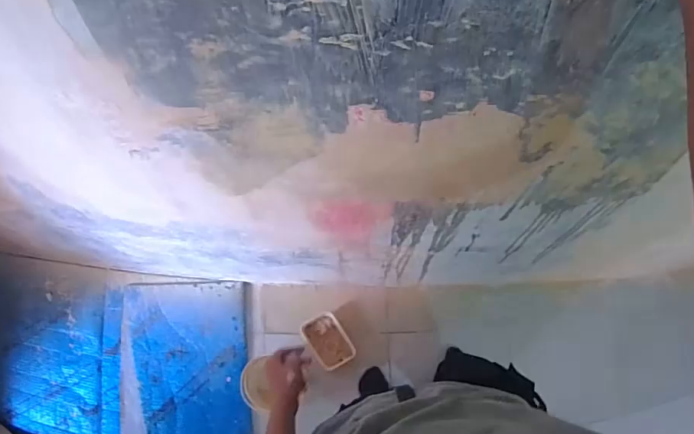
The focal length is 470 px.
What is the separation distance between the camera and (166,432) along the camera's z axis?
139.7cm

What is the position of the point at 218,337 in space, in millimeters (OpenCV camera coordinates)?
(-428, 404, 1487)

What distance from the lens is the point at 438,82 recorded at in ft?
1.703

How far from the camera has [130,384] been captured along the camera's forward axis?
4.713 ft

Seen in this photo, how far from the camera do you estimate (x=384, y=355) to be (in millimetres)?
1459

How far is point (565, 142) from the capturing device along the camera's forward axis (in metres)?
0.629

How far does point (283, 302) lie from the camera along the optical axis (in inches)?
60.29

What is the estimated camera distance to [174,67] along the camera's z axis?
50.6 cm

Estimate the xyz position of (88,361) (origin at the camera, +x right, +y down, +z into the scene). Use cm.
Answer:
(-94.0, 54.7, 147.1)

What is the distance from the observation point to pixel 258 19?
43.1 cm

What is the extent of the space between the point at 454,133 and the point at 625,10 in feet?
0.969

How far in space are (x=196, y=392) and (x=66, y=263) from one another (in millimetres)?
713

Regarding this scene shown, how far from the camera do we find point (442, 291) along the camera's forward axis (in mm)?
1517

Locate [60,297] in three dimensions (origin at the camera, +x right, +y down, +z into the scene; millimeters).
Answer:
(-1092, 339, 1539)
